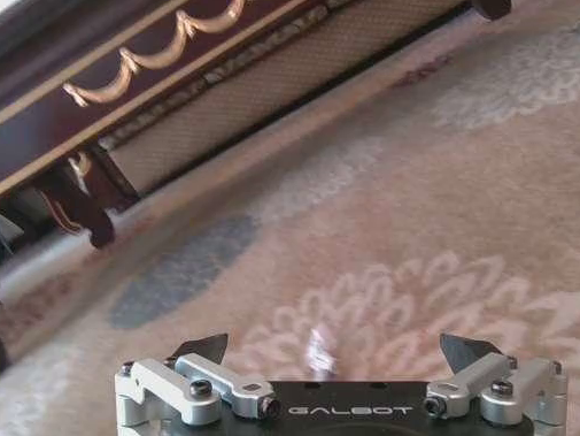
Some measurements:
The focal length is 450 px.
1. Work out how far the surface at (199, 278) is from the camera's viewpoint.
Around 85.1 cm.
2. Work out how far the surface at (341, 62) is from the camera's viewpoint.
Around 188.3 cm.
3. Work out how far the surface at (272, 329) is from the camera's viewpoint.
Around 55.8 cm.
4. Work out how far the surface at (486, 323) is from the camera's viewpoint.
Around 37.9 cm.
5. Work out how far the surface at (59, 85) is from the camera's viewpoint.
Around 77.1 cm.
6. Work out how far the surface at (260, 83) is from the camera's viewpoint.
Around 188.6 cm.
